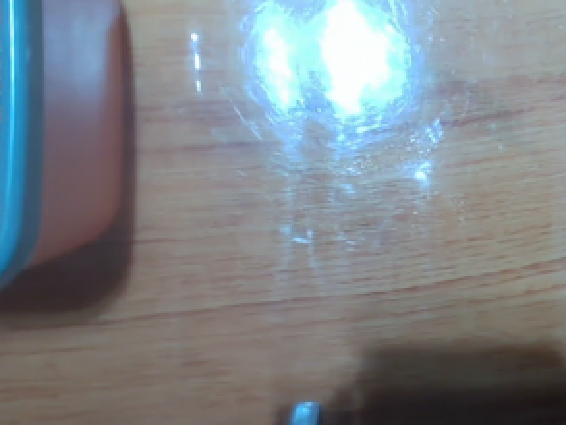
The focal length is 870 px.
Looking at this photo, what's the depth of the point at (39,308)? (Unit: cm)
44.0 cm.
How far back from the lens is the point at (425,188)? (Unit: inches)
16.6 in.
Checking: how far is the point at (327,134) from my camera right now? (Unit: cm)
42.6 cm.
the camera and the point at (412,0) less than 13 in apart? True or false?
False.
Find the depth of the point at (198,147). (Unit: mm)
431 mm.
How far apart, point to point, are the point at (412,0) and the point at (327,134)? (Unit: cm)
7.7 cm.
